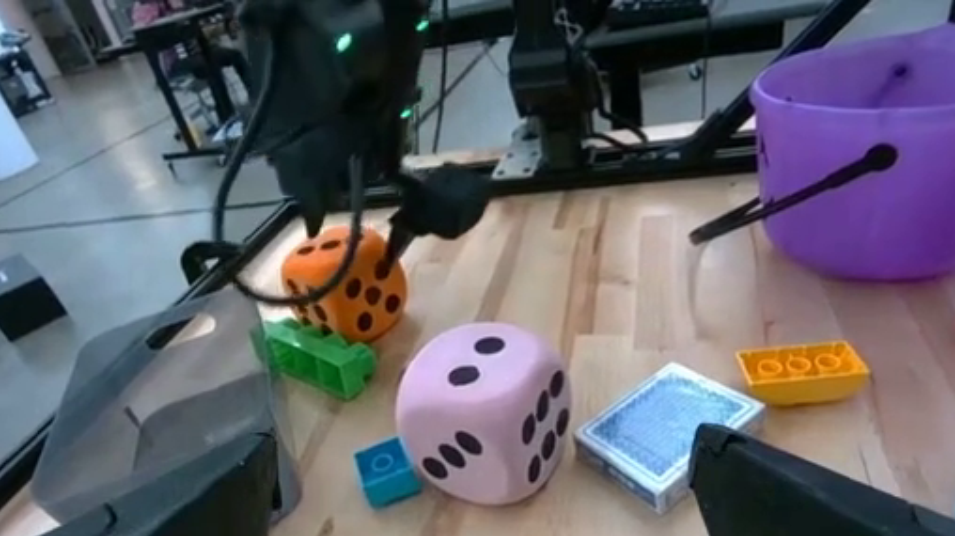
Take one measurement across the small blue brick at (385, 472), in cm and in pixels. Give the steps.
True size ≈ 3.9 cm
Opposite edges: (373, 443), (398, 501)
Apparent size = sqrt((398 - 373)^2 + (501 - 443)^2) = 63 px
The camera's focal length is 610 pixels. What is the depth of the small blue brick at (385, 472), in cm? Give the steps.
Distance from the camera = focal length * true size / apparent size = 610 * 3.9 / 63 = 37.8 cm
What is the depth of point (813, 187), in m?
0.393
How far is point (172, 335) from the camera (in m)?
0.497
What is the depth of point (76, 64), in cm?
599.5
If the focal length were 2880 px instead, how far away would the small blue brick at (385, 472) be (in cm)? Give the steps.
Distance from the camera = focal length * true size / apparent size = 2880 * 3.9 / 63 = 178.3 cm
